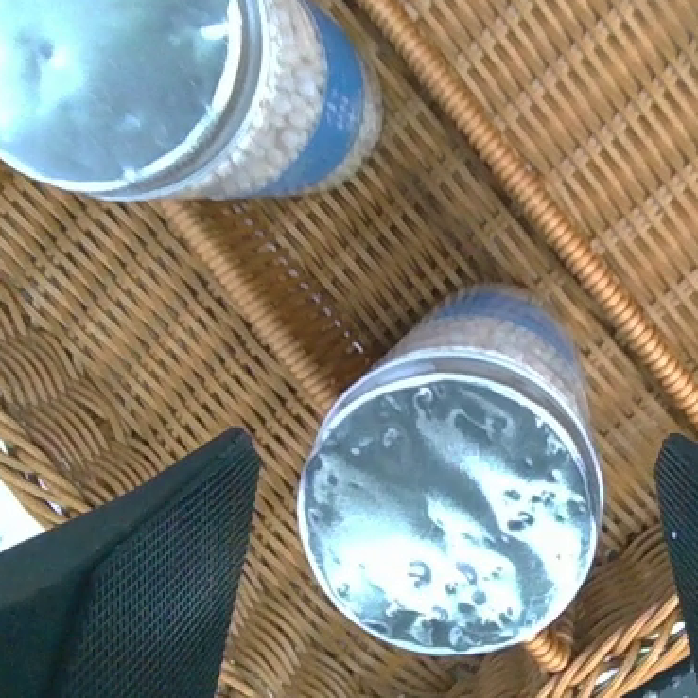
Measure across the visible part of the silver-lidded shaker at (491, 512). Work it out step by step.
Real size ≈ 5.7 cm
Edges: (365, 376), (572, 600)
Size in pixels = √((572 − 365)² + (600 − 376)²) = 305 px
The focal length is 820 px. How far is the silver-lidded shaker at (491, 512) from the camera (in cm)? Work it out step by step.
Depth = focal length × real size / size in pixels = 820 × 5.7 / 305 = 15.3 cm
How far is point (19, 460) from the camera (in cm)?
26.3
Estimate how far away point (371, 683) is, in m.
0.320
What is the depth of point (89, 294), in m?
0.306
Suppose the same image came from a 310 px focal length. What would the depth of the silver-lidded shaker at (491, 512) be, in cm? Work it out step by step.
Depth = focal length × real size / size in pixels = 310 × 5.7 / 305 = 5.8 cm
